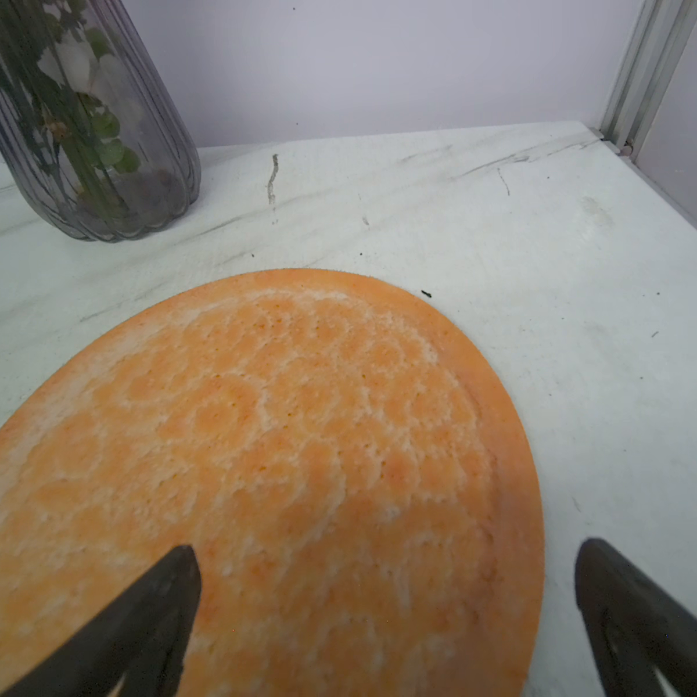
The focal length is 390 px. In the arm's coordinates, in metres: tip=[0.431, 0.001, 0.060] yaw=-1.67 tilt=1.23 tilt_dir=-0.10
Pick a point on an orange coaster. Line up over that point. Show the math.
Orange coaster: at (255, 451)
Spot straight below the gripper: (387, 608)
Error right in the image ≈ -0.052 m
Error up in the image ≈ 0.049 m
Image right, in the arm's axes = (cos(yaw), sin(yaw)) = (cos(-1.67), sin(-1.67)) = (-0.099, -0.995)
Image up, in the arm's axes = (-sin(yaw), cos(yaw)) = (0.995, -0.099)
Move = error right × image right + error up × image up = -0.052 × (-0.099, -0.995) + 0.049 × (0.995, -0.099) = (0.054, 0.047) m
New position = tip + move = (0.431, 0.001) + (0.054, 0.047) = (0.485, 0.048) m
Distance to move = √(0.054² + 0.047²) = 0.072 m
Lined up before moving (within 0.02 m)? 0.072 ≥ 0.02, so no
